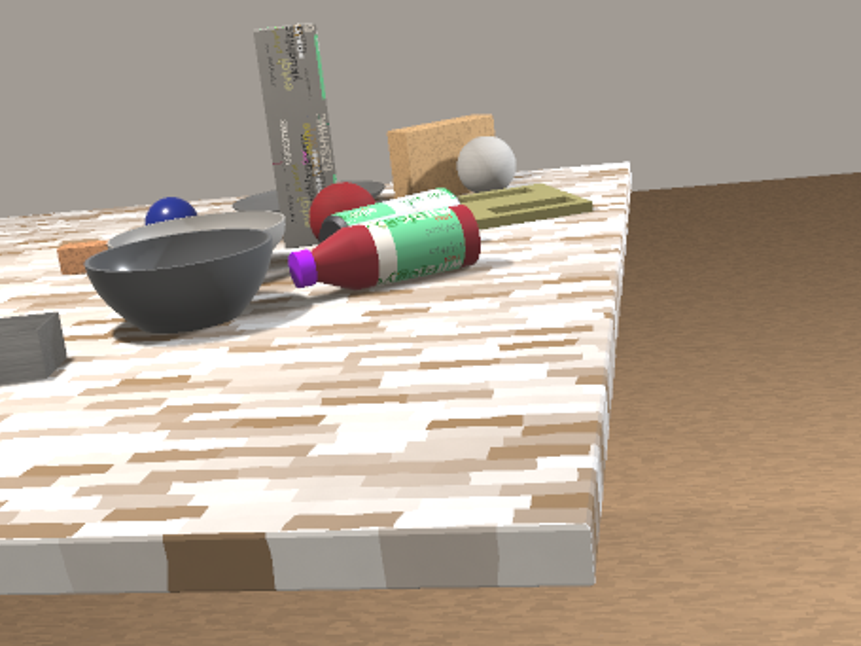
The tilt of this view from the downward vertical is 75°.
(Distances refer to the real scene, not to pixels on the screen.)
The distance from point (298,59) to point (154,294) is 36.7 cm.
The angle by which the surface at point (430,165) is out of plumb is 0°.
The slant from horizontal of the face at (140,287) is 75°.
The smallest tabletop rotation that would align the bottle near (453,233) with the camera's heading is 66°.
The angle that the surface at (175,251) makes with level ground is 74°.
